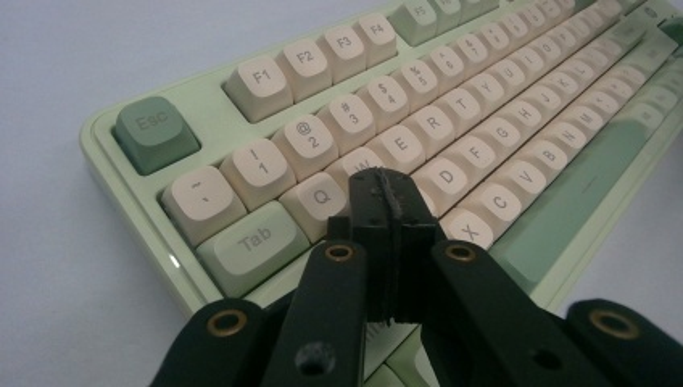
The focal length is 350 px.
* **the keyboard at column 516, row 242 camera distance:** 0.12 m.
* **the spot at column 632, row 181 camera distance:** 0.15 m.
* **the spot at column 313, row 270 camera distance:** 0.07 m.
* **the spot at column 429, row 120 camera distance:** 0.13 m.
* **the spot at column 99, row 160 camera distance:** 0.10 m.
